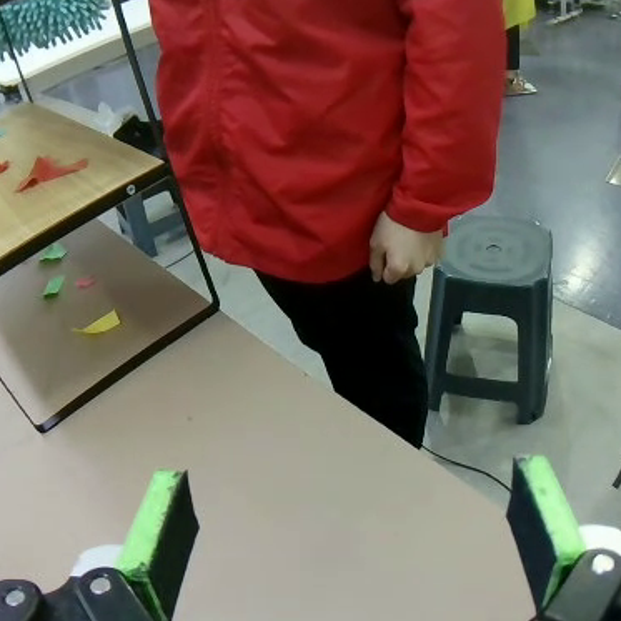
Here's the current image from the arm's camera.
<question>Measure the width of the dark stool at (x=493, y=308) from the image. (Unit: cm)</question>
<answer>Close to 28.2 cm.</answer>
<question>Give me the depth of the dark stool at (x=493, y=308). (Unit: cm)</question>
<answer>Looks like 128.6 cm.</answer>
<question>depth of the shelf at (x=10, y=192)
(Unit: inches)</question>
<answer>Close to 19.2 in.</answer>
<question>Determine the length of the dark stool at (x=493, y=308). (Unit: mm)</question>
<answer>I'd guess 437 mm.</answer>
